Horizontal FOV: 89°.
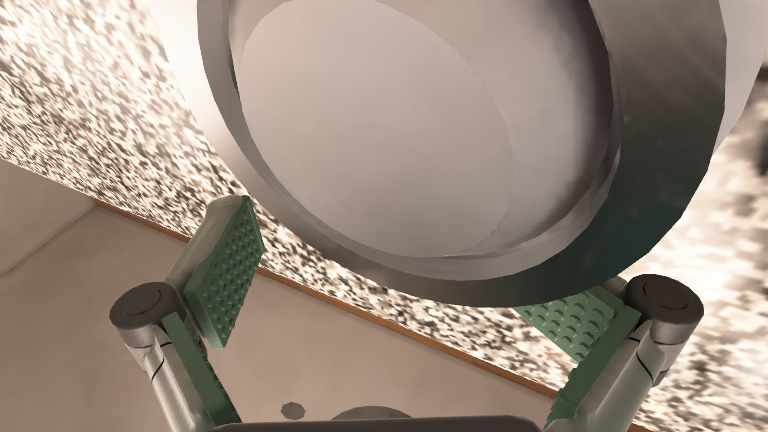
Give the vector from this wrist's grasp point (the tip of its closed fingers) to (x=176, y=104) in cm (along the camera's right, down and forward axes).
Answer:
(-9.9, -5.5, 5.1)

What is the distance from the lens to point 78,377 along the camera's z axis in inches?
93.97

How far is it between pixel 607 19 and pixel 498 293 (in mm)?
36

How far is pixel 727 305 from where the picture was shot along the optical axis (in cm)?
12.7

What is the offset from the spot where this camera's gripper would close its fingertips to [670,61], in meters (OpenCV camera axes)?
(0.019, -0.012, -0.109)

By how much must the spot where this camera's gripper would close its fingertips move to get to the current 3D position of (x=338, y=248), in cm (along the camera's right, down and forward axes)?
(-0.8, 0.3, -7.2)

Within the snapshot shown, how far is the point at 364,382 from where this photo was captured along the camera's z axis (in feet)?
7.51

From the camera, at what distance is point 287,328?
2.55 m

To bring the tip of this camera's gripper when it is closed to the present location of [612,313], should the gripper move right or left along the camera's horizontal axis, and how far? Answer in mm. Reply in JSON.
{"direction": "right", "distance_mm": 50}

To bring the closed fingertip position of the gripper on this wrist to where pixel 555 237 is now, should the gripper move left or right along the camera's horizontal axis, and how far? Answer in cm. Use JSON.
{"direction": "right", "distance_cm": 2.0}

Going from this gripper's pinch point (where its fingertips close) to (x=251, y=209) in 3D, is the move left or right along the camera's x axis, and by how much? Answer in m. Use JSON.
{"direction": "left", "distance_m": 0.045}

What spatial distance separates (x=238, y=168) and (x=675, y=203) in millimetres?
55

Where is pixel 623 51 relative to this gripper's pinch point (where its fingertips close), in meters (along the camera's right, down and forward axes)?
(0.016, -0.013, -0.108)

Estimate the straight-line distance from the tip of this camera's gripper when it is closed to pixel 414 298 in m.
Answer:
0.09

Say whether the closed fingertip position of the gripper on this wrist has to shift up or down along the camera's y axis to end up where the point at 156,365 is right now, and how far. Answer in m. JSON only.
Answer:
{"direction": "down", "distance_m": 0.032}

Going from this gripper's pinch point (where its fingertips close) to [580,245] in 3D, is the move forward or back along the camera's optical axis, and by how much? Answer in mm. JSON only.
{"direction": "back", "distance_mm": 95}

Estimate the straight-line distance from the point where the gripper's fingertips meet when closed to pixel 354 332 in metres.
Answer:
2.49

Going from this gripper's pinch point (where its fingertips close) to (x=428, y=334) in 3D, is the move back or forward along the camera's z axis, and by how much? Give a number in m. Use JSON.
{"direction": "forward", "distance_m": 0.098}

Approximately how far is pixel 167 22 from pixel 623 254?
5.7 cm

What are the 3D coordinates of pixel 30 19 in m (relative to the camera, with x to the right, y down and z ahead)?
(-0.173, -0.096, 0.193)
